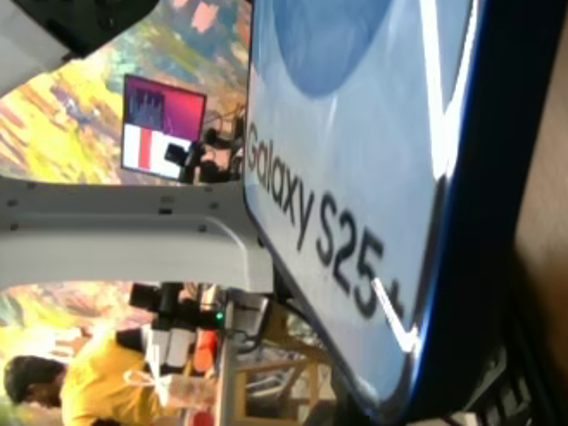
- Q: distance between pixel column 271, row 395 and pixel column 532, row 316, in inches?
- about 99 inches
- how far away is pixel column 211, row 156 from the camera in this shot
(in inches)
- about 86 inches
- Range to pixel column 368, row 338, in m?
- about 0.05 metres
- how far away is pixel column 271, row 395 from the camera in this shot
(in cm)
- about 272 centimetres
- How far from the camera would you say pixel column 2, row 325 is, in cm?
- about 354 centimetres
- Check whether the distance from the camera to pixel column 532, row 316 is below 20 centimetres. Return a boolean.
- false
